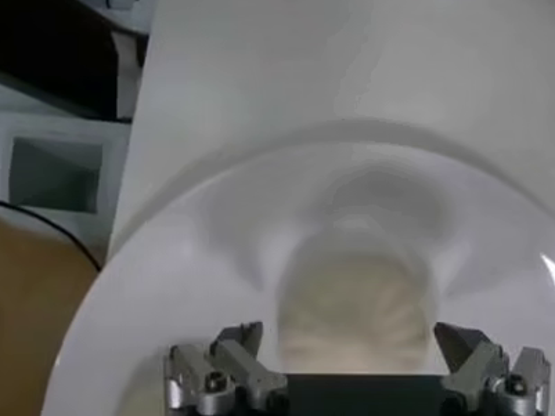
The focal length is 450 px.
**Question:** From where this photo was taken, how far away is pixel 270,67?
**Answer:** Around 287 millimetres.

**Question:** What is the distance between the camera and pixel 374,400?
**Answer:** The camera is 148 millimetres from pixel 374,400.

**Question:** Hey, which is nearer the camera, pixel 339,39 or pixel 479,184?
**Answer:** Pixel 479,184 sits closer.

